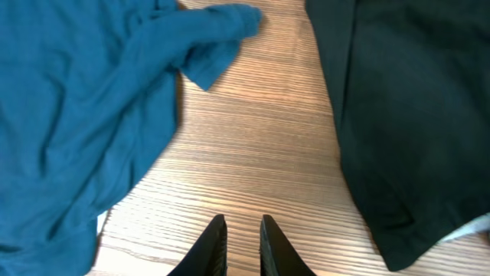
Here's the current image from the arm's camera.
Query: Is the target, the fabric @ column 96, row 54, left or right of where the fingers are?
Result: left
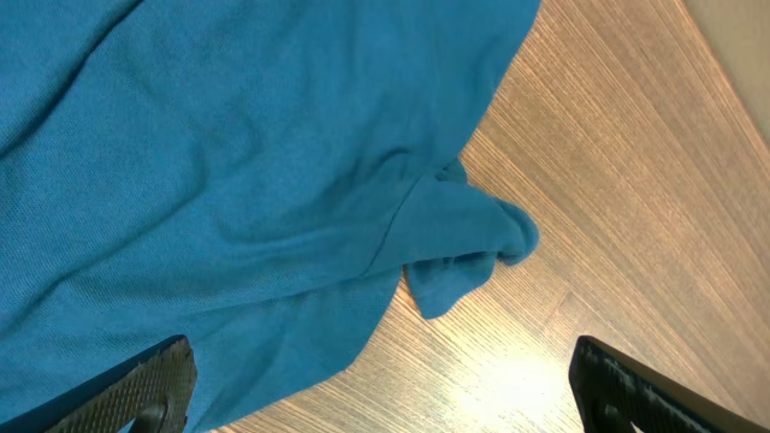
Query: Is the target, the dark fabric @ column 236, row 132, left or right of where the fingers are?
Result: left
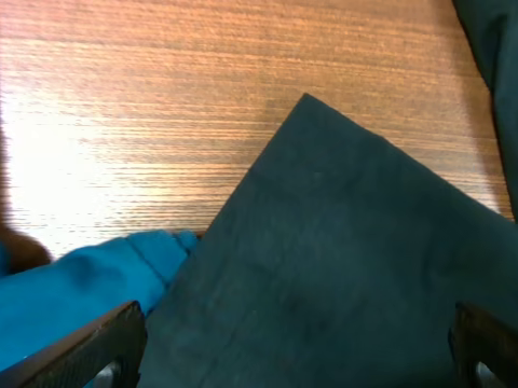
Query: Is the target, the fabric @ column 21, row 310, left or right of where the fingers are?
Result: left
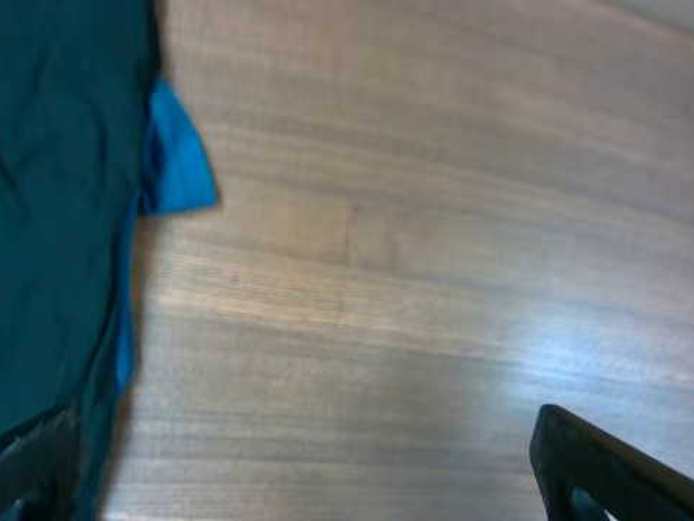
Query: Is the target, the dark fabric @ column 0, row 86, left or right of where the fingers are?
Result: left
